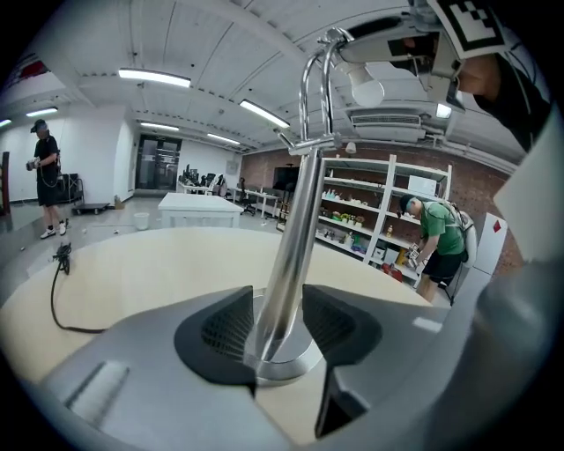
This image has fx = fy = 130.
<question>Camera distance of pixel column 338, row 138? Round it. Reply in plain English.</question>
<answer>About 9 centimeters.</answer>
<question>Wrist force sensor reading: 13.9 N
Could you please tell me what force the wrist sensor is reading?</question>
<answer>The wrist force sensor reads 13.9 N.</answer>
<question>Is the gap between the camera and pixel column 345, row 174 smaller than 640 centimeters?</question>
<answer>yes</answer>
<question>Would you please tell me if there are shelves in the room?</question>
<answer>Yes, there are white shelves holding various items.</answer>
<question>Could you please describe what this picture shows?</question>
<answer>A gripper's jaws surround a shiny metal post above a pale round table, in a large workshop-like room with shelves, ceiling lights and people in the background.</answer>
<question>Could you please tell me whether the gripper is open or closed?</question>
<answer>Partly open, around a metal post</answer>
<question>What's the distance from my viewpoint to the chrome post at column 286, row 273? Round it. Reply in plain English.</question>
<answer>The depth is 11 centimeters.</answer>
